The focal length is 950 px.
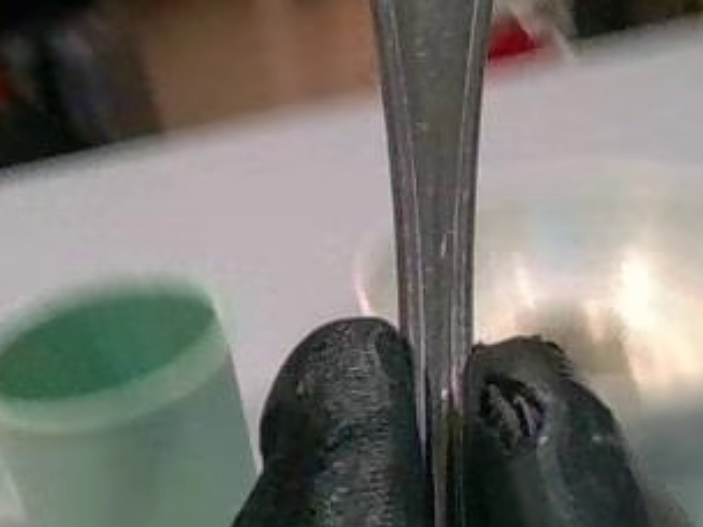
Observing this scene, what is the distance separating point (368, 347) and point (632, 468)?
0.082ft

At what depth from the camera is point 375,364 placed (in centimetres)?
8.1

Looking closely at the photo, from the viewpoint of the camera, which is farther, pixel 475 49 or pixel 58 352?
pixel 58 352

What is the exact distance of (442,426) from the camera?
89 mm

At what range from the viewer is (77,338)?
1.095 ft

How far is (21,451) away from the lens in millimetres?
272

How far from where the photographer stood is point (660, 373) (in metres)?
0.36

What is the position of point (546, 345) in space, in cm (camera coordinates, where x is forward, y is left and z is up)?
(8.7, -1.8, -0.8)

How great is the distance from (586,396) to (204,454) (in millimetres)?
230

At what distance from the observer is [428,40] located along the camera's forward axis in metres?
0.10

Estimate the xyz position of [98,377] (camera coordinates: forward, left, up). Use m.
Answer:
(0.336, 0.091, -0.042)

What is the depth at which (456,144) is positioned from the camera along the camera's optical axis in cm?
10.1

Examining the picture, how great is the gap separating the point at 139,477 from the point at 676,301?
220 mm

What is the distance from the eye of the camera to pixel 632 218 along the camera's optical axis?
15.36 inches

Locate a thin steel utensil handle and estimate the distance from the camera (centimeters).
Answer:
(431,82), 10.3 centimeters

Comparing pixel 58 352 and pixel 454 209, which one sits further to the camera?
pixel 58 352

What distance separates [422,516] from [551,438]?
1.2 centimetres
